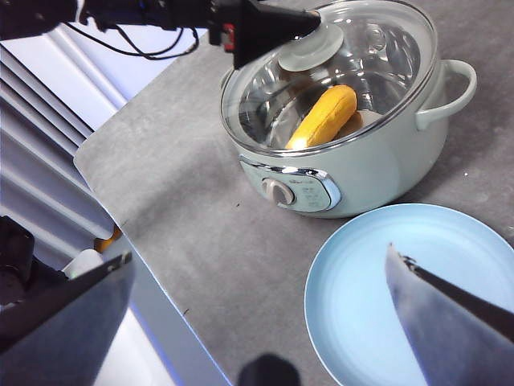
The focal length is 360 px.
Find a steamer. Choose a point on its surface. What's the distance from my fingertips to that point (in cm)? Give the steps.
Where the fingertips would meet: at (263, 261), depth ≈ 13.4 cm
Steamer: at (385, 161), depth ≈ 34.8 cm
Forward = object depth - fingertip depth = 34.8 - 13.4 = 21.4 cm
Right of the fingertips ≈ 11.8 cm
Down from the fingertips ≈ -5.5 cm
Total distance = sqrt(forward^2 + right^2 + down^2) = sqrt(21.4^2 + 11.8^2 + (-5.5)^2) = 25.0 cm
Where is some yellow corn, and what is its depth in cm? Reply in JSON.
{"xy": [325, 115], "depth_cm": 43.3}
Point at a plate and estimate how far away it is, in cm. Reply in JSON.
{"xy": [357, 287], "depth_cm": 37.6}
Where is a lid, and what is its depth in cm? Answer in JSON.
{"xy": [377, 48], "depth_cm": 44.5}
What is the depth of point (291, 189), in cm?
37.4
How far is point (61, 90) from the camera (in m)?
1.348
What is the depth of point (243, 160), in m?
0.400
